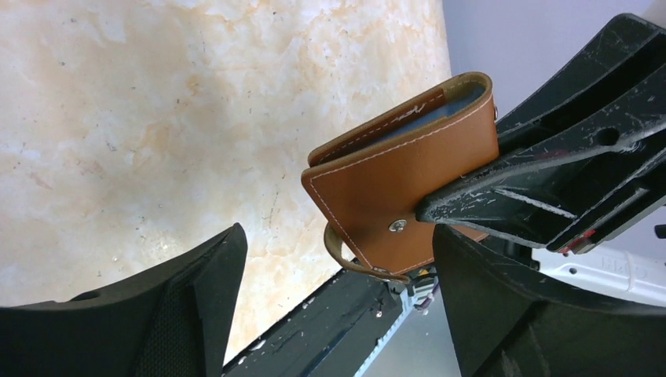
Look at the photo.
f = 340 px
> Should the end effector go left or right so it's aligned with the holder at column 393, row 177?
right
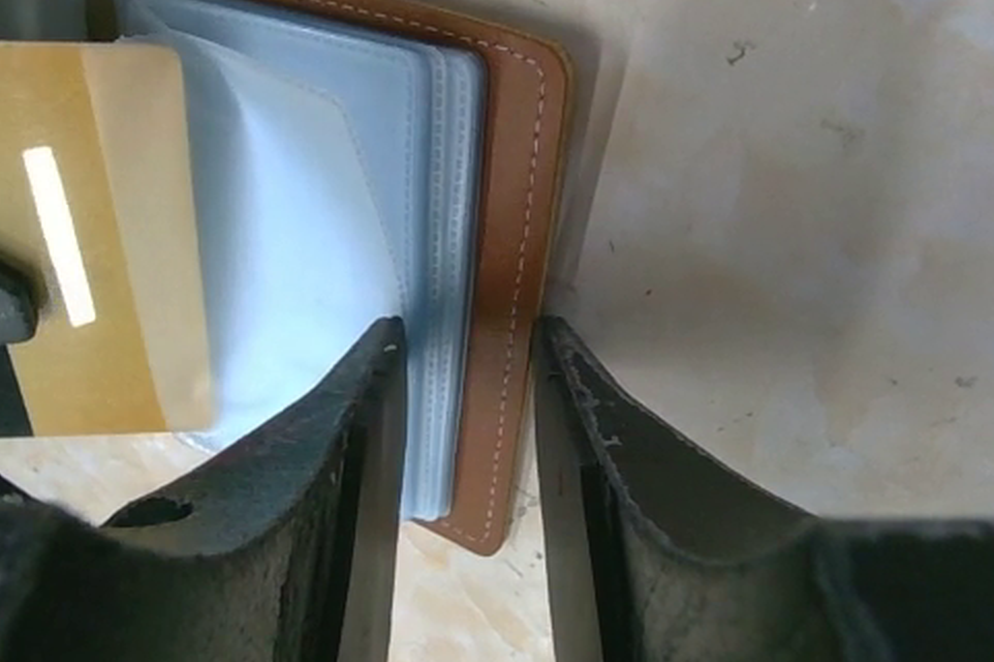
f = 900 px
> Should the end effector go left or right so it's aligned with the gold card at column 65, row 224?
left
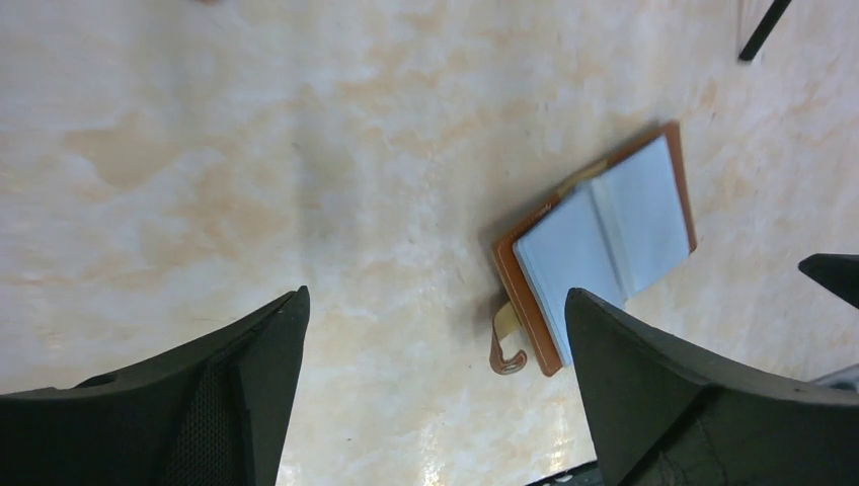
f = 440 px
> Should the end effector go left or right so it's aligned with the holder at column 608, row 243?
right
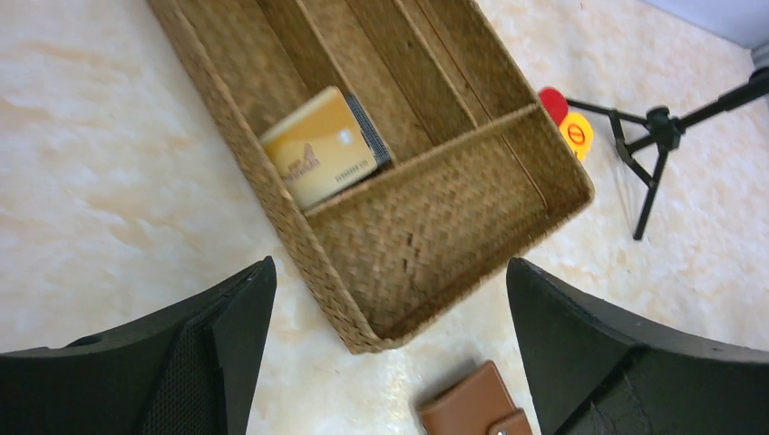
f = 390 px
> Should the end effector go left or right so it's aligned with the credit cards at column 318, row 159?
left
